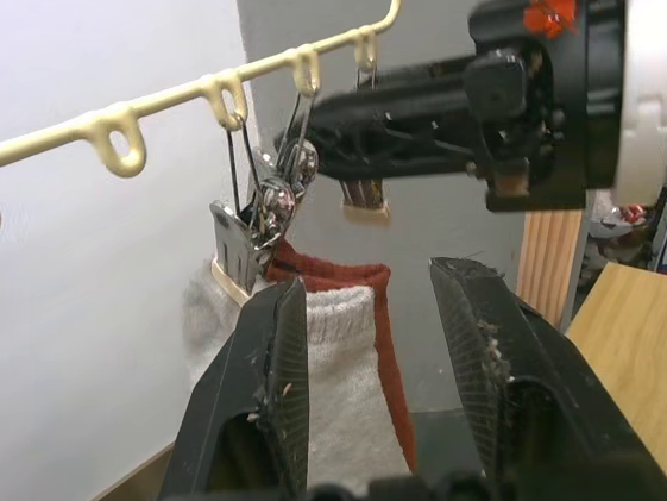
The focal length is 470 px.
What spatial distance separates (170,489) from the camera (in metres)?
0.062

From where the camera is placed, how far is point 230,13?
0.855m

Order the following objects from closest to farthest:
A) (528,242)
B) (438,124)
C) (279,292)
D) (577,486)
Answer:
(577,486) < (279,292) < (438,124) < (528,242)

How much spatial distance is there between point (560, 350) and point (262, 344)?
0.046 meters

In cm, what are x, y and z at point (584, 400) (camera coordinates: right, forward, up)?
(3.4, 6.3, -2.0)

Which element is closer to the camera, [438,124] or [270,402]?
[270,402]

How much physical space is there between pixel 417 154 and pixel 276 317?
0.082m

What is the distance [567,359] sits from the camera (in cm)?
6.8

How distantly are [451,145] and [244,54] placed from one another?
78.4cm

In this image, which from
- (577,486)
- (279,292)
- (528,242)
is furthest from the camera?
(528,242)

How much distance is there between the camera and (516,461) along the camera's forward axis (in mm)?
67

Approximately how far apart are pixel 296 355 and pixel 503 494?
0.141ft

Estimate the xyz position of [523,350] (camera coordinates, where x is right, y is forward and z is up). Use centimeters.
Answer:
(2.8, 6.9, -1.5)

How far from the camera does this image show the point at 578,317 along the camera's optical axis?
423mm

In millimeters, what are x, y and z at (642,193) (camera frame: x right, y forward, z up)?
(84, 126, 16)

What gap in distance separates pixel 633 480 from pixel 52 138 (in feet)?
0.427

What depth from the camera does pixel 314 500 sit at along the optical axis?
0.057 meters

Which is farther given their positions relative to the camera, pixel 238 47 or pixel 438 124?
pixel 238 47

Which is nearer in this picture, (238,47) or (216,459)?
(216,459)

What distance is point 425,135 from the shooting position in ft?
0.458

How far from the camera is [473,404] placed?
0.076m

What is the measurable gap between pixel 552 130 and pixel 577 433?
0.090 metres

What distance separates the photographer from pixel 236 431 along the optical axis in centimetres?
6.5
